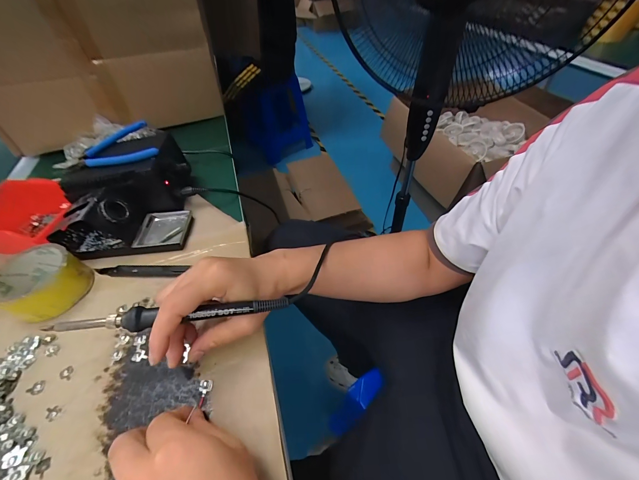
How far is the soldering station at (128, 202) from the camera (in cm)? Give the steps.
Endpoints: (59, 183), (192, 183)
Physical size ≈ 20.3 cm
Apparent size = 192 - 59 = 133 px
Focal length ≈ 280 px
Depth = focal length · physical size / apparent size = 280 · 20.3 / 133 = 42.7 cm
